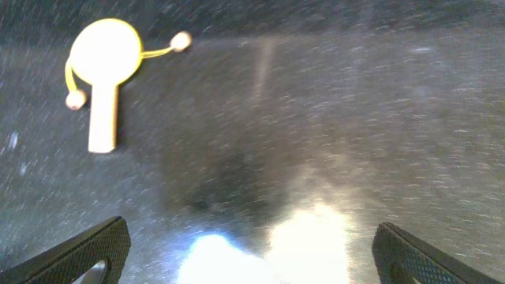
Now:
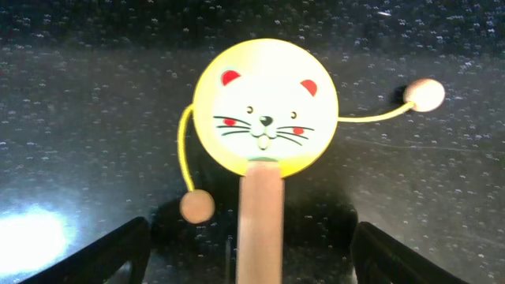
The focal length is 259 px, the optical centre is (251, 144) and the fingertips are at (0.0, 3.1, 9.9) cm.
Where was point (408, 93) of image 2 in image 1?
[172, 39]
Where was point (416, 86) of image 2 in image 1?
[176, 35]
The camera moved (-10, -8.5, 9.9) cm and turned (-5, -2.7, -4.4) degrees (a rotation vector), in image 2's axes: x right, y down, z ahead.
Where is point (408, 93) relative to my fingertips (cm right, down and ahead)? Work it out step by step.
Same point in image 1: (172, 39)
Lens distortion: small
With the camera's turn undone = (172, 39) rotated by (5, 2.7, 4.4) degrees = (192, 8)
Shift in x = 192 - 408 = -216 px
Pixels from centre = 192 - 251 = -59 px
Depth = (focal length × move right - pixels from centre × move ahead) / shift = (259 × (-10) - (-59) × 9.9) / (-216) = (-2590 - (-584.1)) / (-216) = -2005.9 / (-216) = 9.3 cm
Right of the camera = (x - centre x) × depth / focal length = (408 - 251) × 9.3 / 259 = 5.6 cm
Down from the camera = (y - centre y) × depth / focal length = (93 - 144) × 9.3 / 259 = -1.8 cm
From the fingertips = (right, down, depth) - fingertips = (5.6, -1.8, 9.3) - (0.0, 3.1, 9.9) = (5.6, -4.9, -0.6) cm
Between the fingers? no
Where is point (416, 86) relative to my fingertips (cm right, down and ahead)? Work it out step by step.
Same point in image 1: (176, 35)
Lens distortion: small
With the camera's turn undone = (176, 35) rotated by (5, 2.7, 4.4) degrees = (196, 4)
Shift in x = 196 - 416 = -220 px
Pixels from centre = 196 - 251 = -55 px
Depth = (focal length × move right - pixels from centre × move ahead) / shift = (259 × (-10) - (-55) × 9.9) / (-220) = (-2590 - (-544.5)) / (-220) = -2045.5 / (-220) = 9.3 cm
Right of the camera = (x - centre x) × depth / focal length = (416 - 251) × 9.3 / 259 = 5.9 cm
Down from the camera = (y - centre y) × depth / focal length = (86 - 144) × 9.3 / 259 = -2.1 cm
From the fingertips = (right, down, depth) - fingertips = (5.9, -2.1, 9.3) - (0.0, 3.1, 9.9) = (5.9, -5.2, -0.6) cm
Between the fingers? no
